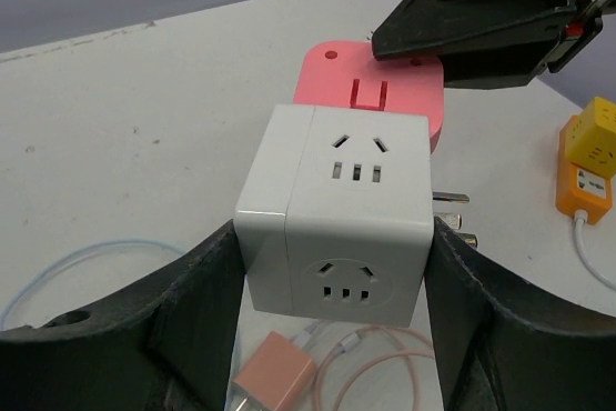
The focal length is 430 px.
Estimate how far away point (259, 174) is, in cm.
13.4
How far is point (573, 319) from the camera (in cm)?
6.7
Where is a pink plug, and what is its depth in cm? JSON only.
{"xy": [341, 73], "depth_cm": 19.2}
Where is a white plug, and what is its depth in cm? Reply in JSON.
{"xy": [334, 222], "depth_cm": 12.3}
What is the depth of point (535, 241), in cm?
45.1
